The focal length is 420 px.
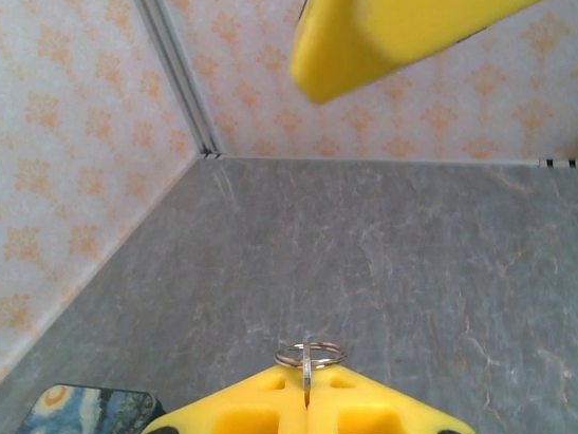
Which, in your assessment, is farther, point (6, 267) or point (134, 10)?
point (134, 10)

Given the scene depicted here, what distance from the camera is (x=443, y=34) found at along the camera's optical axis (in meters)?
0.079

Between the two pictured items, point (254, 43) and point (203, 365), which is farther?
point (254, 43)

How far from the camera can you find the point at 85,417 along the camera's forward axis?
372mm

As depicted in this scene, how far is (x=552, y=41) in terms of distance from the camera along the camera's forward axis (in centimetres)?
56.6

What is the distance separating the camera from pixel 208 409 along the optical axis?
6.9 centimetres

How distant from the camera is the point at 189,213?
71.6 centimetres

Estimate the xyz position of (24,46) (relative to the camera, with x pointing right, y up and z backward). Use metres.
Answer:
(-0.358, 0.230, -0.576)

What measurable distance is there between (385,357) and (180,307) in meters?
0.277

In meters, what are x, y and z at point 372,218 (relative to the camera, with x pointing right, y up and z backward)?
(0.121, -0.002, -0.597)

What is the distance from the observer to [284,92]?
2.564ft

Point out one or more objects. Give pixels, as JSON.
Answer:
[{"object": "small silver key ring", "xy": [309, 351]}]

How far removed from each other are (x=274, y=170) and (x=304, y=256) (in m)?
0.236

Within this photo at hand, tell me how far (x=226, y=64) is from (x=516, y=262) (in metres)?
0.598

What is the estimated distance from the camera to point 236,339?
0.491 meters

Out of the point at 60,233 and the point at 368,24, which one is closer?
the point at 368,24

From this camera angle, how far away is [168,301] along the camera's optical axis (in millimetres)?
567

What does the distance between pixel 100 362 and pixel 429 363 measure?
0.390m
